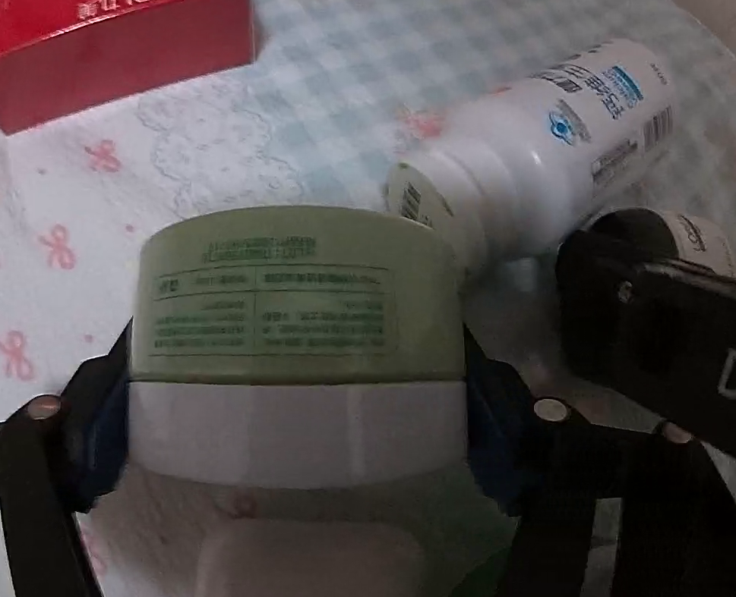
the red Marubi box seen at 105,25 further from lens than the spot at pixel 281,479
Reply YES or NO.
YES.
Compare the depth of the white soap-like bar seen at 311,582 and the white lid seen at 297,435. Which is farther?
white soap-like bar
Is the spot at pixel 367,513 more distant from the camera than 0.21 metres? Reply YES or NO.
NO.
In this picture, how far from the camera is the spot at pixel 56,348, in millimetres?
101
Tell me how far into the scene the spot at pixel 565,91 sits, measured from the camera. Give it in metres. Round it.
0.11
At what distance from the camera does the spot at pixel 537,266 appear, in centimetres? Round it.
14
